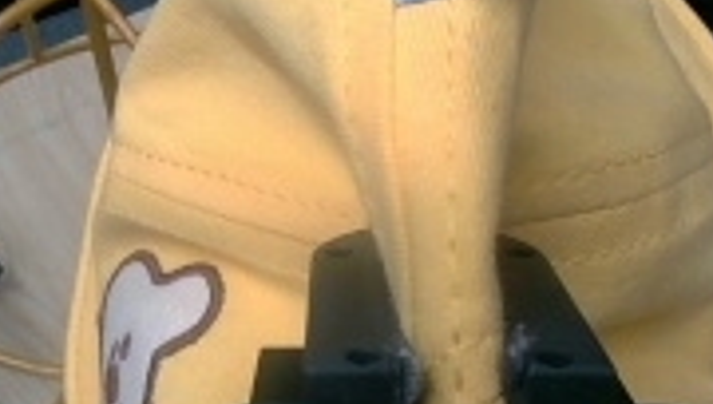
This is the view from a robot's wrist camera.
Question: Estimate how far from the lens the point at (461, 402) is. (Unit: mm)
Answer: 82

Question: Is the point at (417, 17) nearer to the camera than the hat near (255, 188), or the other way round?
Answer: point at (417, 17)

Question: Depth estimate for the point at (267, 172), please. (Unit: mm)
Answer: 126

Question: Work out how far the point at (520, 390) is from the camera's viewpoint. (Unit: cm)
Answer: 8.0

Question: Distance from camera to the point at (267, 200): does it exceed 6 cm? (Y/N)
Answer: Y

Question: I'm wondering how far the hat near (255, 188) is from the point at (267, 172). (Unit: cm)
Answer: 0.3

